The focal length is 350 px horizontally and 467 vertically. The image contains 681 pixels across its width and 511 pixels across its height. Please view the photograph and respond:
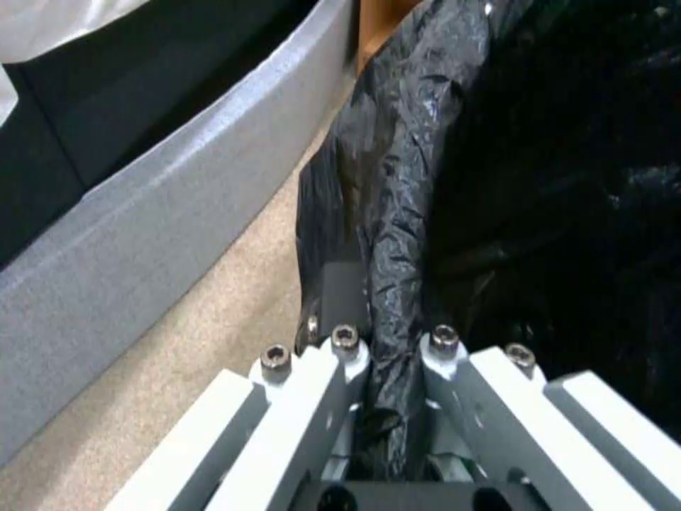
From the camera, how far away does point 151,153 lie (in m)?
0.463

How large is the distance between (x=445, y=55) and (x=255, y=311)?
492mm

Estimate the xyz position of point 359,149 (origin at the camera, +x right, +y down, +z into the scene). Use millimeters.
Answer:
(8, -31, 137)

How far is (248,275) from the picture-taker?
1.975 feet

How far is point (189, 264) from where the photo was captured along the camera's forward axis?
55.2 cm

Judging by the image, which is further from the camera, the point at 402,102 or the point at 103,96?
the point at 103,96

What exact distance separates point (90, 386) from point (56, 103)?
29.5 centimetres

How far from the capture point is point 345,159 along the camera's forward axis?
0.142m

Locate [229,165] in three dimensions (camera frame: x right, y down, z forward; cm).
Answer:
(-17.6, -10.6, 55.1)

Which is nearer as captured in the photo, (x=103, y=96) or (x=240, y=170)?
(x=103, y=96)

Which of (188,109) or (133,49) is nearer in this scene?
(133,49)

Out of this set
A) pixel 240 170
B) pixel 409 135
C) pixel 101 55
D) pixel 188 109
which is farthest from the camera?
pixel 240 170

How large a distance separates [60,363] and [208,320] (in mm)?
189

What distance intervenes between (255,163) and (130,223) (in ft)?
0.725

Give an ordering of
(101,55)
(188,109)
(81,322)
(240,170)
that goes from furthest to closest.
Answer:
(240,170) → (188,109) → (81,322) → (101,55)

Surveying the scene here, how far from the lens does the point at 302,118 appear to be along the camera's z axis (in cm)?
70.1

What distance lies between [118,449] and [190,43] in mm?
417

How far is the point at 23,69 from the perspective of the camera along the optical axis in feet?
1.060

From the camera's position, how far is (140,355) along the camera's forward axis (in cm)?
51.5

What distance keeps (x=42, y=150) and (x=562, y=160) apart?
0.470 m

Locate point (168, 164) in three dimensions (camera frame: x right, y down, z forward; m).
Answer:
(-0.232, -0.092, 0.466)

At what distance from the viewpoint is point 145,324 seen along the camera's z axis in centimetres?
52.5

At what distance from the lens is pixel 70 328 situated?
1.405ft
